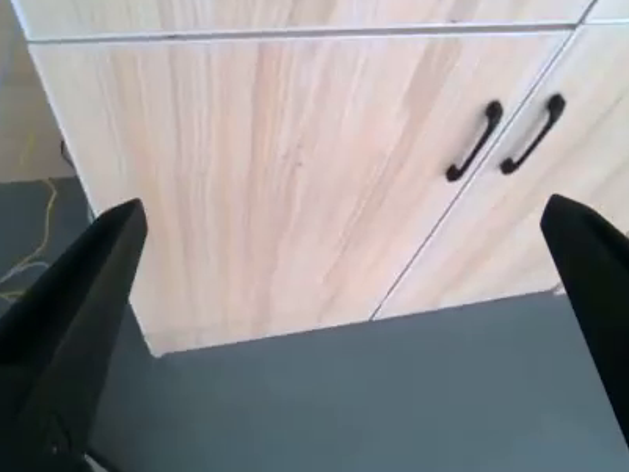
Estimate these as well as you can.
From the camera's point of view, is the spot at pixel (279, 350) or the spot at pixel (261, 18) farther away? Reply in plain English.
The spot at pixel (279, 350), by depth.
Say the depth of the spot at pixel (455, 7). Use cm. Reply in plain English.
Roughly 36.4cm.
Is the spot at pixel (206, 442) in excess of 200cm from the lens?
No
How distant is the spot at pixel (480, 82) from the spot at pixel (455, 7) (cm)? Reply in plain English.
Just about 10.6cm.
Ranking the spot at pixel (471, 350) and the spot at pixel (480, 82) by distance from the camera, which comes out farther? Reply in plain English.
The spot at pixel (471, 350), it's more distant.
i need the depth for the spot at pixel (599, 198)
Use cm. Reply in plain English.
It's about 83.9cm away.
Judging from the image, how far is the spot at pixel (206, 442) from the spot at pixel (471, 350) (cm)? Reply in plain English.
~62.2cm
